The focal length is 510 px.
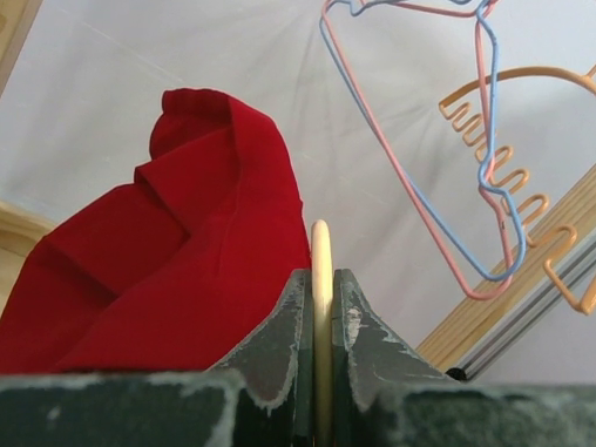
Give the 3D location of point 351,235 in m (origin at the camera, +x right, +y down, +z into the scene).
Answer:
(0.081, 0.018, 0.762)

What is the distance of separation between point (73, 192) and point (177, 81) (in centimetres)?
20.1

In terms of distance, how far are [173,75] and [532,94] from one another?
47.1 centimetres

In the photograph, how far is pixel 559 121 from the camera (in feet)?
2.280

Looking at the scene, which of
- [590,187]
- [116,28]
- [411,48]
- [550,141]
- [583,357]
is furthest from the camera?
[583,357]

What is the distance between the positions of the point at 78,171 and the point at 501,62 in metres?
0.562

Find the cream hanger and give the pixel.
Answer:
(323,273)

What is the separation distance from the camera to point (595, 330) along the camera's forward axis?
782mm

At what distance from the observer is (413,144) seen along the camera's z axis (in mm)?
697

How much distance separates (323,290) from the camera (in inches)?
4.79

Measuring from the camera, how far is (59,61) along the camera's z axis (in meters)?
0.581

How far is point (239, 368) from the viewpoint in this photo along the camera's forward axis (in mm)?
80

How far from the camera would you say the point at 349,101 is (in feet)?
2.141

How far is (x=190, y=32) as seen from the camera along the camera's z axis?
0.582 m

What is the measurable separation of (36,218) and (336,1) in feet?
1.361

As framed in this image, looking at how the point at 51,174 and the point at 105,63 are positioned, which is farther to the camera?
the point at 51,174

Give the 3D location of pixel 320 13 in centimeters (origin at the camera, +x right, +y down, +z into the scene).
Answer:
(2.7, -24.6, 59.0)

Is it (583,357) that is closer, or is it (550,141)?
(550,141)
